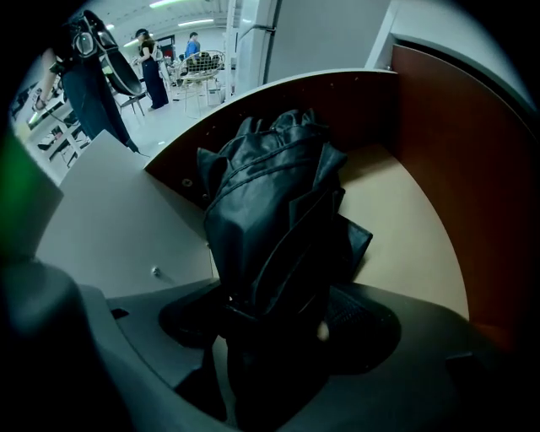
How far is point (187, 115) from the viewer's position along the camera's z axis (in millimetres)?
1242

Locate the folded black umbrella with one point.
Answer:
(270, 210)
